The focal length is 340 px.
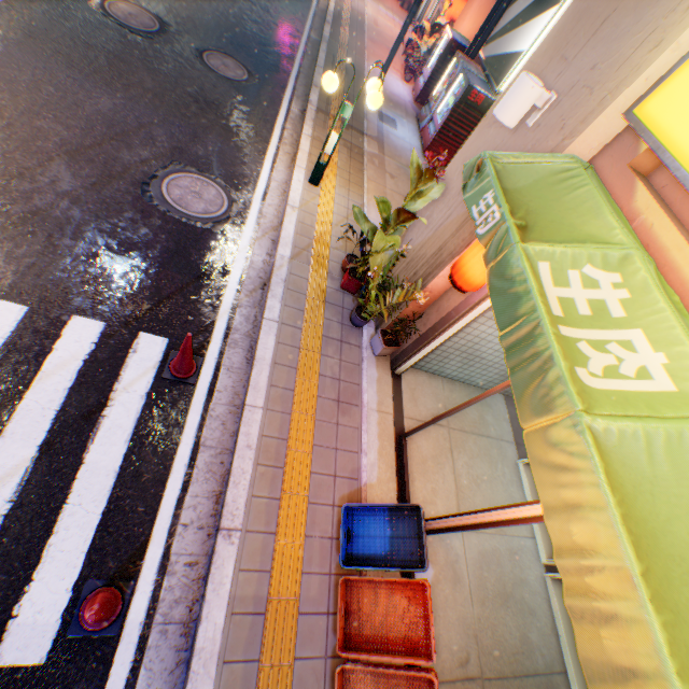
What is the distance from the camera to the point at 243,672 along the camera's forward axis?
3113 millimetres

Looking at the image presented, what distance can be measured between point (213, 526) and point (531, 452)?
10.9 ft

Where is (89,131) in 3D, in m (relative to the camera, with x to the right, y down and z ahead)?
(-4.15, -3.47, 5.62)

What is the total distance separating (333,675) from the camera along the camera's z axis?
3.39 meters

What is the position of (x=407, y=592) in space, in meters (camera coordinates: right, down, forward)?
(0.66, 2.62, 3.64)

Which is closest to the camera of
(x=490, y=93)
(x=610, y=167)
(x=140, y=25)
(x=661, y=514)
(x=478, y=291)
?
(x=661, y=514)

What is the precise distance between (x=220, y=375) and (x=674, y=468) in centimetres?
437

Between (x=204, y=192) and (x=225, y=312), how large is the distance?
2540 mm

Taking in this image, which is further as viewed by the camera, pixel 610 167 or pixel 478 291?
pixel 478 291

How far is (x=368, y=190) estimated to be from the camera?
26.9ft

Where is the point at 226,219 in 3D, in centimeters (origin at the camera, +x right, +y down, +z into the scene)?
(-206, -219, 601)

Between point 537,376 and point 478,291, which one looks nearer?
point 537,376

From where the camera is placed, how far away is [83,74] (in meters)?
6.18

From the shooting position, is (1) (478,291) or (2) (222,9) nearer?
(1) (478,291)

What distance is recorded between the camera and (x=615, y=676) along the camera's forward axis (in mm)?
1344

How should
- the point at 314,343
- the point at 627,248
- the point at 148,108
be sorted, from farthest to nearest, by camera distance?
the point at 148,108 → the point at 314,343 → the point at 627,248

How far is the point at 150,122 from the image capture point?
250 inches

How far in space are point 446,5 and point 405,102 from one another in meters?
3.42

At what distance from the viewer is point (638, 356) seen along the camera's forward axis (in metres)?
2.07

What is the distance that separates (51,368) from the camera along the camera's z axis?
3.78 m

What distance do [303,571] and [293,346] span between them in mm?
2792

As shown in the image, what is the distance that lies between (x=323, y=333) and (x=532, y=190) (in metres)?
3.34

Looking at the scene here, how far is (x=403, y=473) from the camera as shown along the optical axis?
474 centimetres
